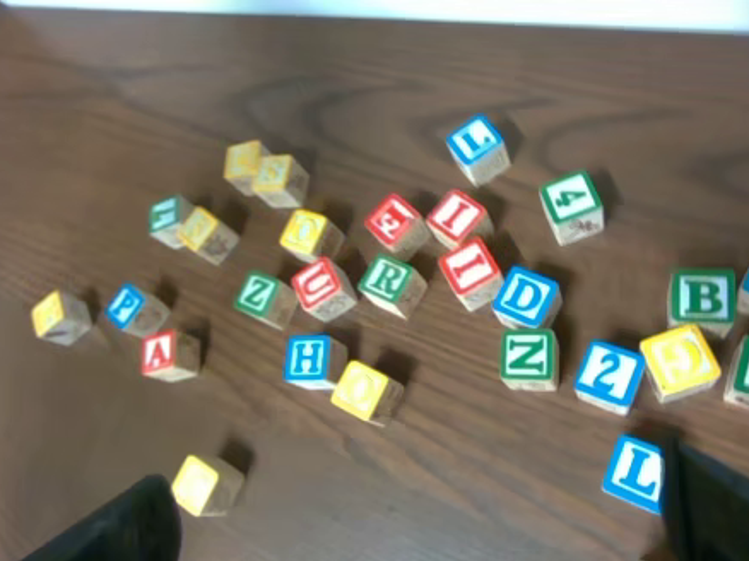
### On a mirror-reversed display of this view, which side of the yellow block at (361, 385) would the cube at (684, 370) show up on, left or right?
left

### If x-coordinates increased from the right edge toward the left edge, would the cube at (684, 370) have a higher x-coordinate than the yellow block at (361, 385)?
no

